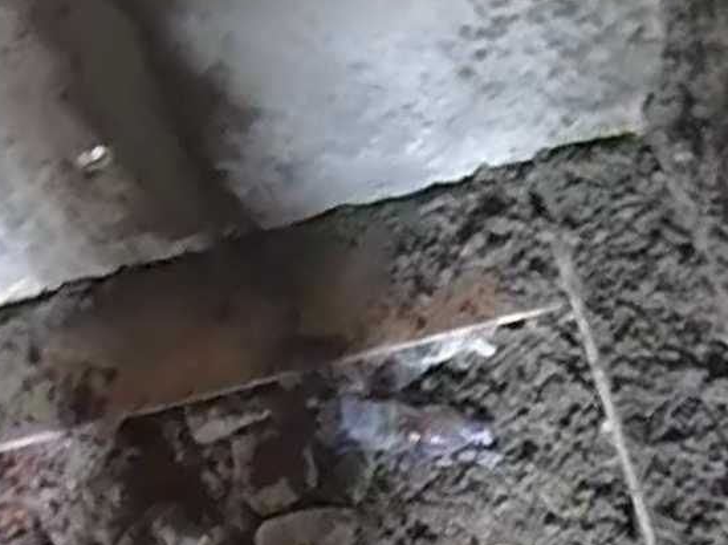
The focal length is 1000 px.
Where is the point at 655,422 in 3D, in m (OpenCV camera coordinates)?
(0.366, 0.188, 1.252)

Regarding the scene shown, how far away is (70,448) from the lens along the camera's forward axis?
1.505m

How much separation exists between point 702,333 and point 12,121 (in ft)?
2.959

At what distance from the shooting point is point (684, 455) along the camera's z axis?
4.041 feet

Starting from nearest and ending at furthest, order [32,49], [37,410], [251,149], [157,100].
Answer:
[32,49] < [157,100] < [251,149] < [37,410]

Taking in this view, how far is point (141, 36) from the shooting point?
109.0cm

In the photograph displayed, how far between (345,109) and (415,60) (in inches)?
4.60

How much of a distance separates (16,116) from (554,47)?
2.129ft

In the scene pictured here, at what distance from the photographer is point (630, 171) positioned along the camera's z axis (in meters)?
1.431

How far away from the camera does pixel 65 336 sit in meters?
1.542

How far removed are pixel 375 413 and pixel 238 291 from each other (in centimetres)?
27.8

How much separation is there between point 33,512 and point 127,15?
797 mm

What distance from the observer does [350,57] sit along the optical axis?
118.9cm

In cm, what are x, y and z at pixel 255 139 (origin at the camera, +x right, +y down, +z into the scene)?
(-14.2, -17.3, 131.7)

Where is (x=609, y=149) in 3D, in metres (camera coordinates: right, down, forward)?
(0.356, -0.179, 1.453)

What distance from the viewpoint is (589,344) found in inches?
52.76

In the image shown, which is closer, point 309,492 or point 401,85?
point 401,85

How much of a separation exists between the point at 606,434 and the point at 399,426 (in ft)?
0.935

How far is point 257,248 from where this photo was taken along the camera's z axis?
4.952 feet

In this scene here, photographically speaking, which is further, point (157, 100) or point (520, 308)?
point (520, 308)

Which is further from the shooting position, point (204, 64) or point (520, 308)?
point (520, 308)

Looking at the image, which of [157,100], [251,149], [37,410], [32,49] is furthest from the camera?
[37,410]

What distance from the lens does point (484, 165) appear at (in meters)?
1.476
